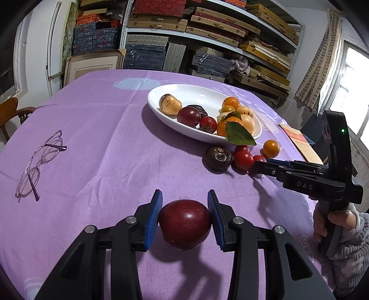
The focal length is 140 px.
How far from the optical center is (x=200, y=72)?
4.006ft

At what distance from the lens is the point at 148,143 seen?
0.216 metres

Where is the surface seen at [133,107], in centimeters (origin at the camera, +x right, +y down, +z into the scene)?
(-11.7, -11.2, 29.1)

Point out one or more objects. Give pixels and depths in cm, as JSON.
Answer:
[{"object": "plum", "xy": [185, 223], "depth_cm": 8.7}]

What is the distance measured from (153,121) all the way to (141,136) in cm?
5.2

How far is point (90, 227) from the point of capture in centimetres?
6.2

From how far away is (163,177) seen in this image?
17.7cm

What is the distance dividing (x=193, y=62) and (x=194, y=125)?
127.7 centimetres

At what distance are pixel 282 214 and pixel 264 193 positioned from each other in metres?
0.047

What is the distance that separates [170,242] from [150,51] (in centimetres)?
145.7

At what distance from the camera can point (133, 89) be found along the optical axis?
1.236 feet

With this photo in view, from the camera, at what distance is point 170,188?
6.64 inches

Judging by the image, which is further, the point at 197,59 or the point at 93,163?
the point at 197,59

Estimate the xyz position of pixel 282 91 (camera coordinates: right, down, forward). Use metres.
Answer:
(1.183, -0.795, 1.288)

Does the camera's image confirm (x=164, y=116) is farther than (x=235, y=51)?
No

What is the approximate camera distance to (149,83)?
17.20 inches

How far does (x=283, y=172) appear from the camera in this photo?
0.150 meters

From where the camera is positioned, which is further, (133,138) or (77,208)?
(133,138)
